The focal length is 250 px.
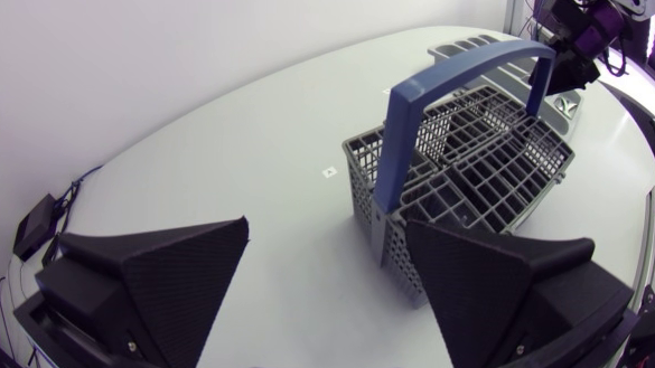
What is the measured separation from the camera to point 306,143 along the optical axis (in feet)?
1.345

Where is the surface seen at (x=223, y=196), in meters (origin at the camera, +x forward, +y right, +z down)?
(0.362, -0.157, 0.021)

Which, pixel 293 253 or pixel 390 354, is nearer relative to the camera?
pixel 390 354

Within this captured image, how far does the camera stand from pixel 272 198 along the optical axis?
0.348m

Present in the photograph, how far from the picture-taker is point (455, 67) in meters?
0.115

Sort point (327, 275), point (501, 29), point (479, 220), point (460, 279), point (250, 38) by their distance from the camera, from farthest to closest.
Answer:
point (501, 29)
point (250, 38)
point (327, 275)
point (479, 220)
point (460, 279)

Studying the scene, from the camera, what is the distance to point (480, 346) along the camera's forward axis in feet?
0.182

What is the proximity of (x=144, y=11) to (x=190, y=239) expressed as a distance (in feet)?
1.855

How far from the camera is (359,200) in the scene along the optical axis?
24.9 cm

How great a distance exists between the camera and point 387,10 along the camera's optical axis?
0.645m

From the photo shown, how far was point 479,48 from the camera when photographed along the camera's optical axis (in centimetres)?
12.2

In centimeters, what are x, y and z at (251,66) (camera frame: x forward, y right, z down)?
(56.8, -19.3, -29.2)

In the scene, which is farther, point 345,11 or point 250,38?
point 345,11

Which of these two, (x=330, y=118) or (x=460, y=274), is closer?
(x=460, y=274)

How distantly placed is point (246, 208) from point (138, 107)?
0.418 meters

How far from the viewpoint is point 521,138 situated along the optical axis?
20.0cm

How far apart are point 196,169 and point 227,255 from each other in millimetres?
375

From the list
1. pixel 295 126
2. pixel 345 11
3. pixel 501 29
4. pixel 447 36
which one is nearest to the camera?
pixel 295 126

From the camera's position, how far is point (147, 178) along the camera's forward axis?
16.25 inches

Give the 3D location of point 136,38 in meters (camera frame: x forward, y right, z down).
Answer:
(0.359, -0.413, -0.298)

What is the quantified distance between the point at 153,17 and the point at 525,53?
24.29 inches

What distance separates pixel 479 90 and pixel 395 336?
293mm

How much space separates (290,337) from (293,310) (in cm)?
3.1
